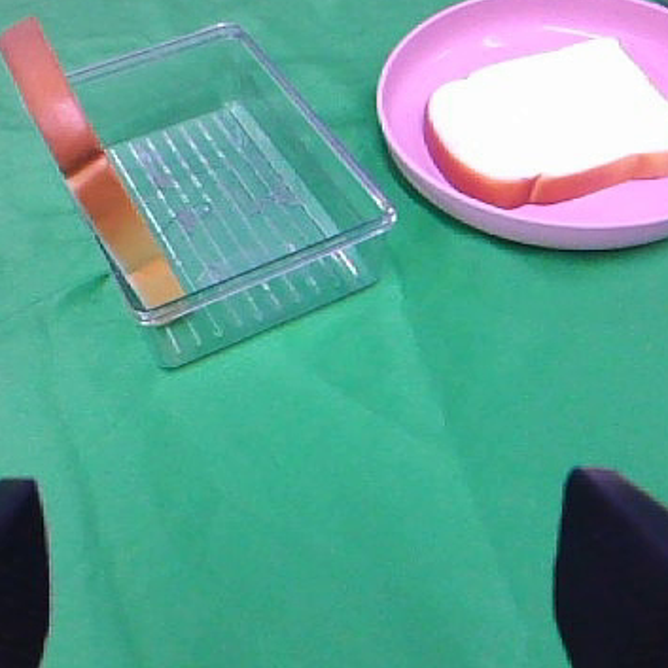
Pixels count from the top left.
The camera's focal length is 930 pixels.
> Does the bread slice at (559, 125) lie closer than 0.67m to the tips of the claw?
Yes
